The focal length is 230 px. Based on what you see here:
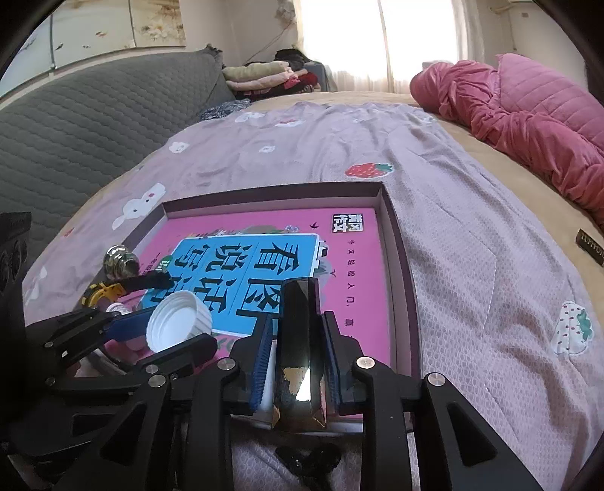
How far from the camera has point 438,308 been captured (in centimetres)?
14.5

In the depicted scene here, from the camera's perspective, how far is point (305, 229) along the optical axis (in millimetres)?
232

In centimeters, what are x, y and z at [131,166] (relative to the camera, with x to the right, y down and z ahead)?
(-67.5, -37.5, 71.6)

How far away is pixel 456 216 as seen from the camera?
0.714 ft

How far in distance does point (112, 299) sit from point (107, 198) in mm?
450

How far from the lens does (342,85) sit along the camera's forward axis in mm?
2038

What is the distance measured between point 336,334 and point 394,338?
57mm

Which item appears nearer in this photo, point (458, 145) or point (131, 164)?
point (458, 145)

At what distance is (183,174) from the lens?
1.428 ft

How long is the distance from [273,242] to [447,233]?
6.93 inches

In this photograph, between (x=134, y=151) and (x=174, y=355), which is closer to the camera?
(x=174, y=355)

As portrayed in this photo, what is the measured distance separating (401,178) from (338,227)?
14.1 cm

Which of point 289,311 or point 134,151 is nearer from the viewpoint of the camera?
point 289,311

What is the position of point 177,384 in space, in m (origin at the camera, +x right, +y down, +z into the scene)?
(-0.044, 0.046, 0.068)

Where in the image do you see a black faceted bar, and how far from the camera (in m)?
(300, 340), 0.100 m

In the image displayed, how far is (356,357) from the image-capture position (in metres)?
0.085

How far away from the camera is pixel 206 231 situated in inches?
10.33

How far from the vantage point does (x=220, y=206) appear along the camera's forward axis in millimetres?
279

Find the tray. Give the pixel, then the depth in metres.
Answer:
(402, 264), 0.147 metres
